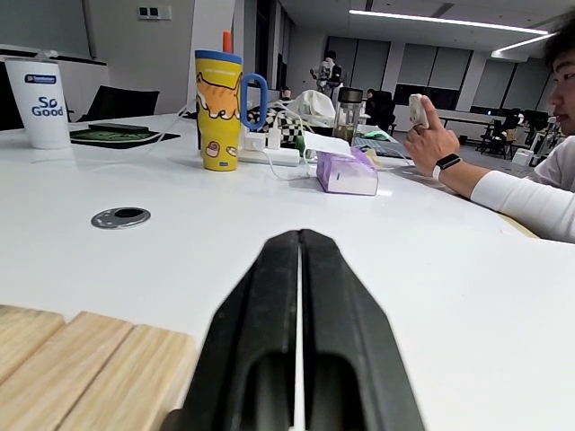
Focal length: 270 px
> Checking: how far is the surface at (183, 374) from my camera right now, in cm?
13.3
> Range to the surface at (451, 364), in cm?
17.4
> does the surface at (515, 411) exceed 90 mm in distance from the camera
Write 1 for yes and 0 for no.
1
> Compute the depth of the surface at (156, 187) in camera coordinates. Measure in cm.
41.5
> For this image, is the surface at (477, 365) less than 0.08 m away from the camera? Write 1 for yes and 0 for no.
0
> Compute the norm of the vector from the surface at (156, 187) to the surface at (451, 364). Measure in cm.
41.9
